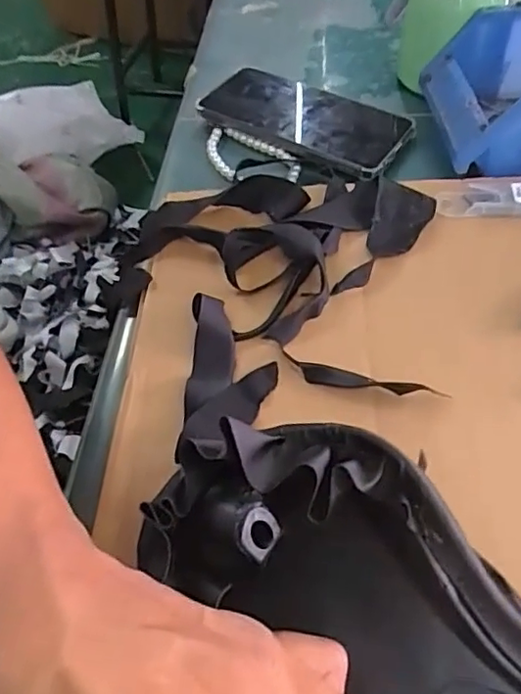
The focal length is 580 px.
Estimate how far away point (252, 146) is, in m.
0.433
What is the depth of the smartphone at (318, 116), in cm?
45.9
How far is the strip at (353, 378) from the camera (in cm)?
29.6
